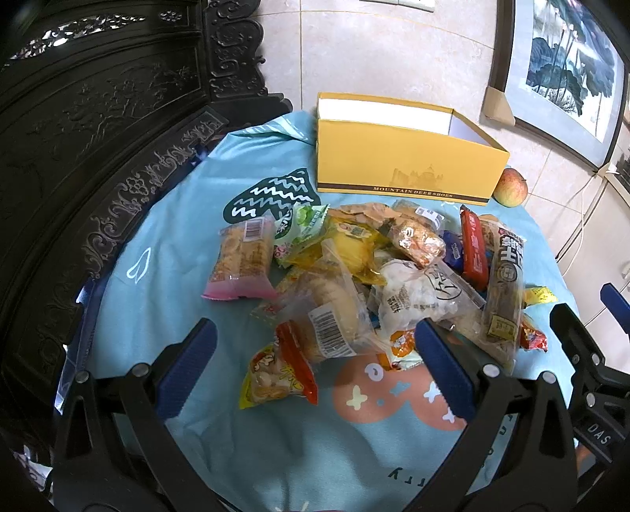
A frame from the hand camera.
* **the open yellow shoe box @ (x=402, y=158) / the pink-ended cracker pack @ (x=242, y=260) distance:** 261 mm
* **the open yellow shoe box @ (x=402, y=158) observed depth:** 320 mm
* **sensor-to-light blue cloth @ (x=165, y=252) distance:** 275 mm
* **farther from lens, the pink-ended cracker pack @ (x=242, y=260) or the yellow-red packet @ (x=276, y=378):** The pink-ended cracker pack
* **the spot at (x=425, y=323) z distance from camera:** 96 mm
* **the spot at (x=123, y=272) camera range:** 232 mm
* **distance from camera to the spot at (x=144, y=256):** 251 mm
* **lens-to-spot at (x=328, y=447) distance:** 150 mm
